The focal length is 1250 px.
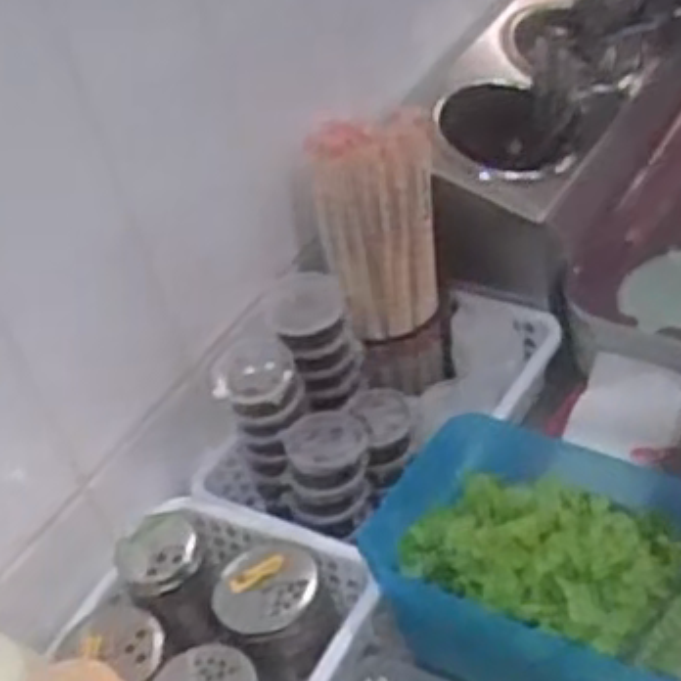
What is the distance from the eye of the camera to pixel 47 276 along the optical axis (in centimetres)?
75.3

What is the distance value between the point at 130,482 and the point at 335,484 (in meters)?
0.129

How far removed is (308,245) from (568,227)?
0.675ft

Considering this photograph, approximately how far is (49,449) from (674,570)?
0.368 meters

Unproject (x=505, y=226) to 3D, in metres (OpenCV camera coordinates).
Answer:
(0.125, -0.086, 0.937)

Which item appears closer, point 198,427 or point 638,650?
point 638,650

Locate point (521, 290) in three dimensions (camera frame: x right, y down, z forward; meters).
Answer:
(0.141, -0.039, 0.970)

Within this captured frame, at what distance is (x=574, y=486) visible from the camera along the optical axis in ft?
2.430

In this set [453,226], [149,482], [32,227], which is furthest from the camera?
[453,226]

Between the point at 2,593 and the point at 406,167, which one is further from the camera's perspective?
the point at 406,167

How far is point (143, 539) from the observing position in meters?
0.764

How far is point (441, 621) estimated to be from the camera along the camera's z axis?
2.322ft

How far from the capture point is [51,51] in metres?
0.705

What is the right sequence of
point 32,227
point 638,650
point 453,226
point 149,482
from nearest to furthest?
point 638,650 → point 32,227 → point 149,482 → point 453,226

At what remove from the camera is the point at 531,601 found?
68.2 cm

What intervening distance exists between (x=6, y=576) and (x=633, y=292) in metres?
0.459

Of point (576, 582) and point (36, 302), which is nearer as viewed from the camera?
point (576, 582)

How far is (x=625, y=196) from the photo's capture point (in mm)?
982

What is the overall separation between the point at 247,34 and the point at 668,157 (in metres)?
0.371

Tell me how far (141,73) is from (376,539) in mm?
314

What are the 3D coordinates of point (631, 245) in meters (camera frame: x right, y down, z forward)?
(0.236, -0.077, 0.999)

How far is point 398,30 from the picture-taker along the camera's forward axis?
39.65 inches

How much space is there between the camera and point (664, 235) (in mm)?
1018
